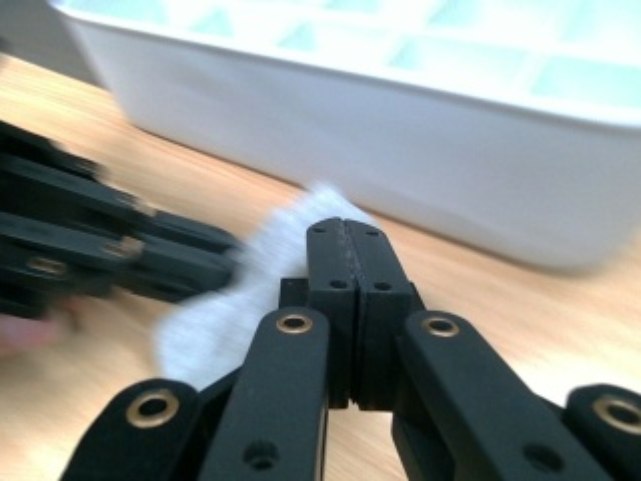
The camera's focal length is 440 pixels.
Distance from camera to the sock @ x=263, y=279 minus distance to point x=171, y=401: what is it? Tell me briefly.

0.108 m, approximately.

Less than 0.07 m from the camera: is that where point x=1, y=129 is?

No

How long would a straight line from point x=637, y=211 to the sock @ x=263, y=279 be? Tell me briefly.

Somewhere around 0.130 m.

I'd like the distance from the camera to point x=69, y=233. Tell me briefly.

About 0.139 m from the camera.

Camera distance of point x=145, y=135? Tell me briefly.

I'd say 0.272 m.

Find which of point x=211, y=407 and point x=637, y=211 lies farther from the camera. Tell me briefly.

Point x=637, y=211 sits farther back.

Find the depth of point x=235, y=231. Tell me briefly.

I'd say 0.214 m.

